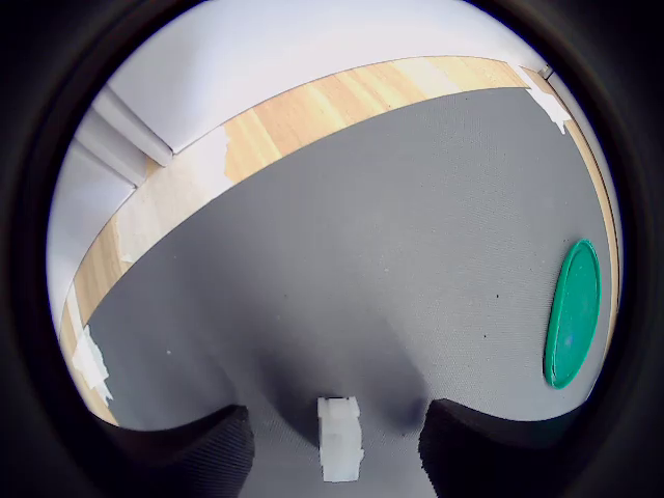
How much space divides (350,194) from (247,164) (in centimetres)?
3.6

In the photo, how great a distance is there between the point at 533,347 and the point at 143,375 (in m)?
0.163

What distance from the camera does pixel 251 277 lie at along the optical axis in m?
0.086

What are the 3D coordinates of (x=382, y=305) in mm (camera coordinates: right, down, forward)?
(14, 14, 86)

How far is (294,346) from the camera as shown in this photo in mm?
84

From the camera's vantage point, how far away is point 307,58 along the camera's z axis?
0.077 m

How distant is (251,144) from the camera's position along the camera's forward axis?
91 mm

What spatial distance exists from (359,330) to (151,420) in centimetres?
10.6

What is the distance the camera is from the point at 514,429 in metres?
0.038

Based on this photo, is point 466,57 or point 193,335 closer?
point 193,335

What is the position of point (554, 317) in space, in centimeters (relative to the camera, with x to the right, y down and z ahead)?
(9.8, 2.7, 8.4)

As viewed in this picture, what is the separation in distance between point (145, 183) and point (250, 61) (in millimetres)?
64

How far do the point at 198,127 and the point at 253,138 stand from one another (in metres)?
0.023

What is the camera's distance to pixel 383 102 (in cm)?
9.5

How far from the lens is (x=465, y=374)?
8.4 cm

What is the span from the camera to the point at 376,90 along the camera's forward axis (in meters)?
0.096

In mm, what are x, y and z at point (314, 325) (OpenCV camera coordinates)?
(-6, 20, 85)

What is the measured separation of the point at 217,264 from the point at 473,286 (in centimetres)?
8.3

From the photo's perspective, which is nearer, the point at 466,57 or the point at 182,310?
the point at 182,310

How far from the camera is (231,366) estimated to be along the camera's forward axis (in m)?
0.082
